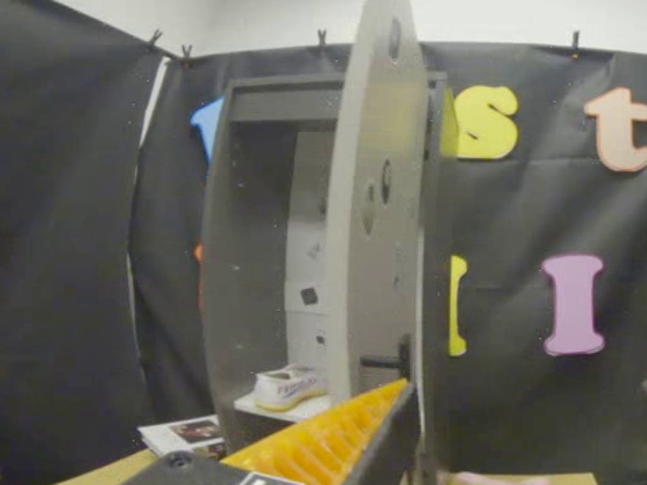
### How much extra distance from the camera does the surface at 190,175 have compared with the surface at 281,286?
Just about 44.0 centimeters.

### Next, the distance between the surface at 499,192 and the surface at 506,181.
Somewhere around 3.9 centimeters.

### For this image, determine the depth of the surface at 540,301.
Close to 105.3 centimeters.

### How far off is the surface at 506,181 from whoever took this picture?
The surface at 506,181 sits about 110.5 centimeters away.

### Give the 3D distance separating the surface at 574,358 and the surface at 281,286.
Estimated: 77.7 centimeters.

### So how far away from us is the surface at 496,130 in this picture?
Approximately 111.5 centimeters.

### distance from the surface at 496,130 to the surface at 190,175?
I get 97.0 centimeters.

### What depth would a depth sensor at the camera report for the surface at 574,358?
The camera is 101.0 centimeters from the surface at 574,358.

